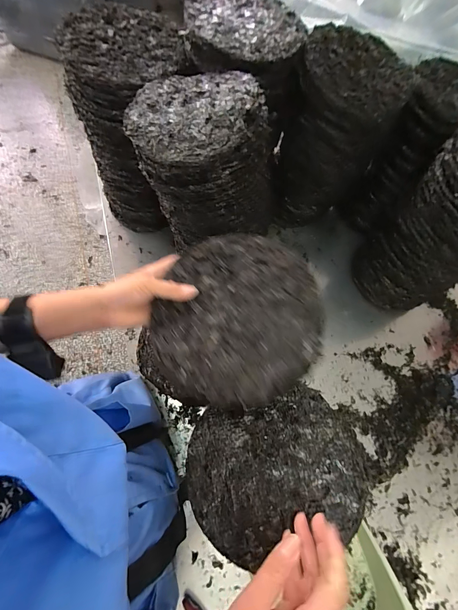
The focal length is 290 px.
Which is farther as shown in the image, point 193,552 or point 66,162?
point 66,162

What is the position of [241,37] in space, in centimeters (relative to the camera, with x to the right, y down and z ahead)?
(2.0, -44.0, 48.4)

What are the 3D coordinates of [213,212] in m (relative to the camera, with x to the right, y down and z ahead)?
(-0.025, -0.153, 0.479)

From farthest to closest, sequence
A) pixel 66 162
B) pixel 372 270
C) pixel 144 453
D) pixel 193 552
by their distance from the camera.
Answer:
pixel 66 162
pixel 372 270
pixel 193 552
pixel 144 453

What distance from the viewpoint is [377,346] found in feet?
2.205

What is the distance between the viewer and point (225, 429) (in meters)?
0.346

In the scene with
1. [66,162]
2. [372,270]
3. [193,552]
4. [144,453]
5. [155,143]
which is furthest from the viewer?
[66,162]

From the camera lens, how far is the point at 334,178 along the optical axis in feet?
2.087

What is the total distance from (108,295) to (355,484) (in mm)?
345

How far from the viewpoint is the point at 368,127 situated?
0.519 m

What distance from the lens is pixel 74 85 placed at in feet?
1.610

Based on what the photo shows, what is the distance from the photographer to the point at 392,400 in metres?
0.623

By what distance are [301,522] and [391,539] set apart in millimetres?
423

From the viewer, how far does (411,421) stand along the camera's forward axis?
604 millimetres

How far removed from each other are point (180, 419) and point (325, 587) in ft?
1.388

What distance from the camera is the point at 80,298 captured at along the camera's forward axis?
12.80 inches

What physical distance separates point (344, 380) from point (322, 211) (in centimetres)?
45.0

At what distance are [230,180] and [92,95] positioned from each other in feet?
0.948

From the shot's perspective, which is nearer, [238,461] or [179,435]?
[238,461]

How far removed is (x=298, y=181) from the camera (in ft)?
2.315

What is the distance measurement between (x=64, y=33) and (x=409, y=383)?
36.49 inches

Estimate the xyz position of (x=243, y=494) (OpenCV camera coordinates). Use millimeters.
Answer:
(16, 207, 307)
